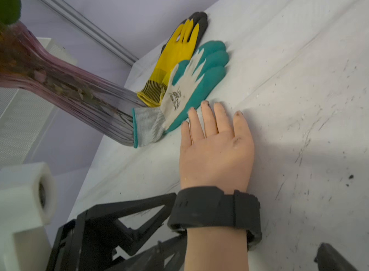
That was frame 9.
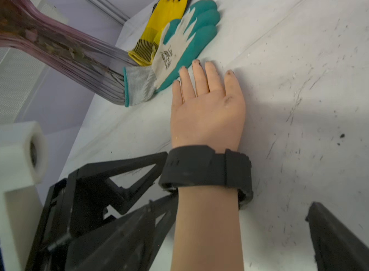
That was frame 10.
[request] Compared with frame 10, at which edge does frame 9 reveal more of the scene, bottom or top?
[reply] top
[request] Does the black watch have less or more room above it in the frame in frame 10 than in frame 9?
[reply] less
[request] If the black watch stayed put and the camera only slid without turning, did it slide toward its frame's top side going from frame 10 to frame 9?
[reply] yes
